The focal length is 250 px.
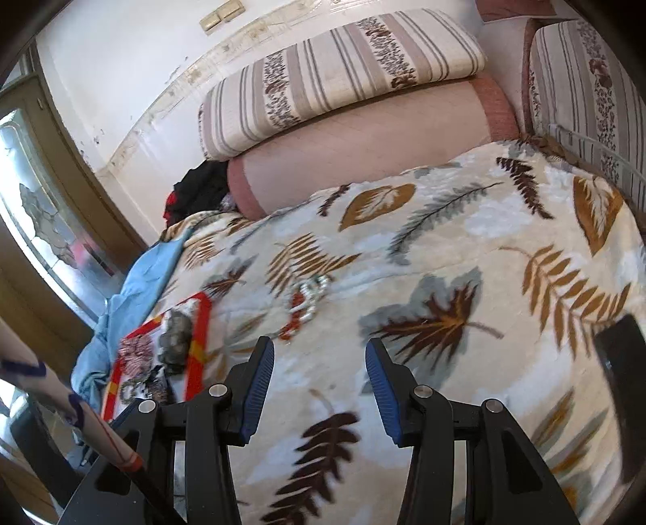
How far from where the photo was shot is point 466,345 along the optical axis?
0.194 m

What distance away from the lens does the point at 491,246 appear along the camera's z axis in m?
0.243

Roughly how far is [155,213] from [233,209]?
77.0cm

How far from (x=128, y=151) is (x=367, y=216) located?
1.255 m

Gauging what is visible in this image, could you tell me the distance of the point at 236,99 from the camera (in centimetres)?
49.6

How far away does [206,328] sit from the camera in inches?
14.67

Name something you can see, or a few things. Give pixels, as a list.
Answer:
- door [44,225]

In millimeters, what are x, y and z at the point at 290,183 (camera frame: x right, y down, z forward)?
(-74, -241, 594)

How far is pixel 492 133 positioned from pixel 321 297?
0.535 m

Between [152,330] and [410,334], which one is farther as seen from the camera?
[152,330]

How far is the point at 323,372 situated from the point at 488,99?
64.5 centimetres

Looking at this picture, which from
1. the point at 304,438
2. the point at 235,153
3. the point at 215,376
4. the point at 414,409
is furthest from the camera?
the point at 235,153

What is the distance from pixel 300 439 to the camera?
196mm

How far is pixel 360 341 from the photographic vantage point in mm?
251

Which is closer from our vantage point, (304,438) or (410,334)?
(304,438)

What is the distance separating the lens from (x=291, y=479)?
16.7 cm

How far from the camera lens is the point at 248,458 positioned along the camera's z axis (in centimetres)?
19.5

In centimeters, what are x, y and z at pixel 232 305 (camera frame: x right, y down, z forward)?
(-14.1, 4.4, 38.4)
